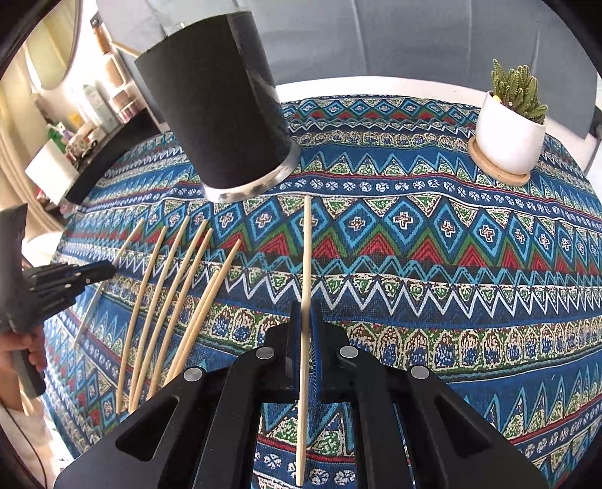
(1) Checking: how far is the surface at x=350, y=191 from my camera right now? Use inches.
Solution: 7.4 inches
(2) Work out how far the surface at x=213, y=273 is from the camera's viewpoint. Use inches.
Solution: 6.8 inches
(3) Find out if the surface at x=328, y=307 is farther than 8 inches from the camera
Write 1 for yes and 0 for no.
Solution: 0
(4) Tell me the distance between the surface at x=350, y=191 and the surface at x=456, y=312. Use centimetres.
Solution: 12.6 centimetres
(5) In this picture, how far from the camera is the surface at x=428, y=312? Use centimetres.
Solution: 12.0 centimetres
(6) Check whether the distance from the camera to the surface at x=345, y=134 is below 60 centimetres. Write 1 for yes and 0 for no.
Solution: 1
